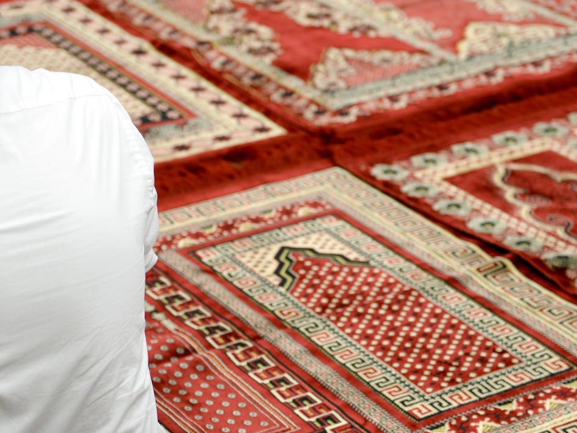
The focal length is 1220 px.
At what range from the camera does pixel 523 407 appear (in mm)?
2279

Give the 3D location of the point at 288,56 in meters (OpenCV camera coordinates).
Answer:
(0.00, -0.49, 3.76)

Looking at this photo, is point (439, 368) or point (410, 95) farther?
point (410, 95)

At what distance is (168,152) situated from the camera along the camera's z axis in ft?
10.4

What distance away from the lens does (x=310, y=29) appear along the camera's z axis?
395cm

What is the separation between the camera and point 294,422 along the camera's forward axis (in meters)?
2.20

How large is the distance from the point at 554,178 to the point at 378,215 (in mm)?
516

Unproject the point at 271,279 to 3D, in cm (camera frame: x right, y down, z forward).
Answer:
(-4, 14, 265)

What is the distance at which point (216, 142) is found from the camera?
127 inches

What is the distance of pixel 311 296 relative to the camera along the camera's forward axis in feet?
8.52

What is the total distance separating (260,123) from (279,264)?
742mm

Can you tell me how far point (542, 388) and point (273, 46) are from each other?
1.80 meters

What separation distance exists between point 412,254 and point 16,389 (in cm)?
142

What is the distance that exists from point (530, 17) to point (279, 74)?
0.98m

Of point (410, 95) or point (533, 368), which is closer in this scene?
point (533, 368)

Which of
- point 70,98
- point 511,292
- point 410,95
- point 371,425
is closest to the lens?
point 70,98

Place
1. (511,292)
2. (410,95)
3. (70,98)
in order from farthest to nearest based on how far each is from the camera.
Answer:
(410,95), (511,292), (70,98)

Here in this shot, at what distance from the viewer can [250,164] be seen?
3.14 metres

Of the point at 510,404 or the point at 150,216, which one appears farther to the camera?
the point at 510,404

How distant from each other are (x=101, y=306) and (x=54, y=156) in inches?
7.8

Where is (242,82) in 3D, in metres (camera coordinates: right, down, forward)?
(-0.13, -0.40, 3.59)

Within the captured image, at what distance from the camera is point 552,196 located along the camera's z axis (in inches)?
120

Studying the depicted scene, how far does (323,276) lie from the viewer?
2.67 m
